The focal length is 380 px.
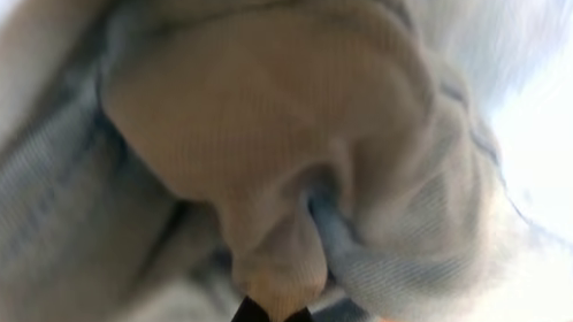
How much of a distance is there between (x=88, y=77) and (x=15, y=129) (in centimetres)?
2.6

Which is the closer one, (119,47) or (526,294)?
(119,47)

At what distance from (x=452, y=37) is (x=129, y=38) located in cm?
8.5

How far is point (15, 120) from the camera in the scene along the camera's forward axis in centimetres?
10.4

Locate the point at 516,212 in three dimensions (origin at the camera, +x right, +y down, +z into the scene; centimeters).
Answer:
(7.1, 1.6, 11.6)

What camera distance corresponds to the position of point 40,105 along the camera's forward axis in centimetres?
10.4

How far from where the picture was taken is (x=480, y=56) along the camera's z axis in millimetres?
101

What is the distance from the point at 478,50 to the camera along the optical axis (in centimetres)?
10.0

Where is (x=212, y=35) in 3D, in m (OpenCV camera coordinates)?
(-0.019, -0.032, 0.096)

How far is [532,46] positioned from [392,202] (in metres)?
0.055

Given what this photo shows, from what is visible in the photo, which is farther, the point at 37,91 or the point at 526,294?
the point at 526,294

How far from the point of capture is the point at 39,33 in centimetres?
9.8

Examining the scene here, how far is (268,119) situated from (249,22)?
0.081 feet

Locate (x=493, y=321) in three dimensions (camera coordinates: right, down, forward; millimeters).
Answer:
(70, 54, 125)

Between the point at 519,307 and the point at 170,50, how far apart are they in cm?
13.8

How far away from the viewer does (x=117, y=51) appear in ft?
0.332

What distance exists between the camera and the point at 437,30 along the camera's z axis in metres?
0.098

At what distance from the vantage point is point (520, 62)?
10.2 cm

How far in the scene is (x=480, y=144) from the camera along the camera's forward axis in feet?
0.350
